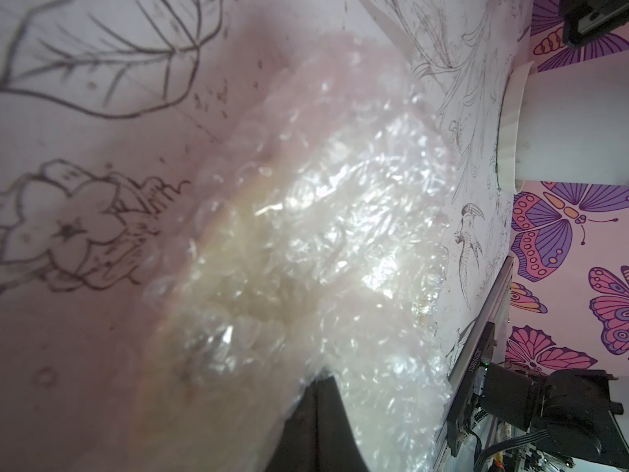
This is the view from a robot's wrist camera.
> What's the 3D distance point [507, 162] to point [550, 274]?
Roughly 0.339 m.
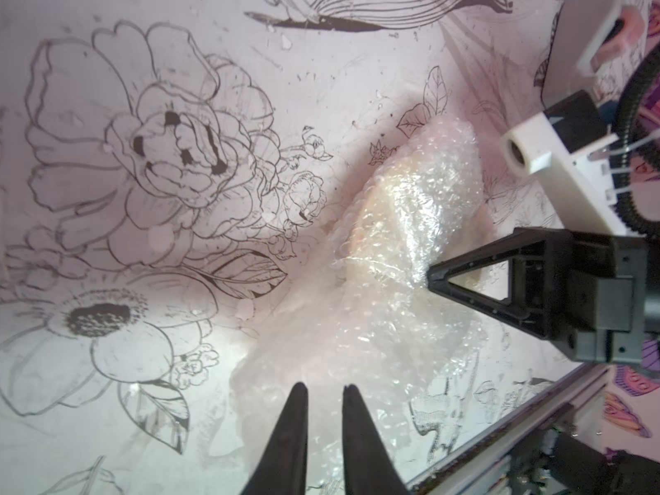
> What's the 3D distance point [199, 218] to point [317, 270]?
Roughly 0.073 m.
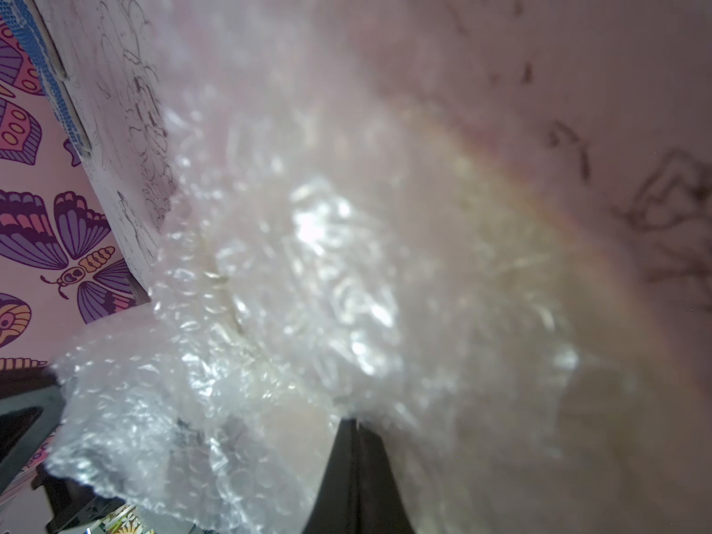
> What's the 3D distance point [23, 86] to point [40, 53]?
Roughly 0.194 m.
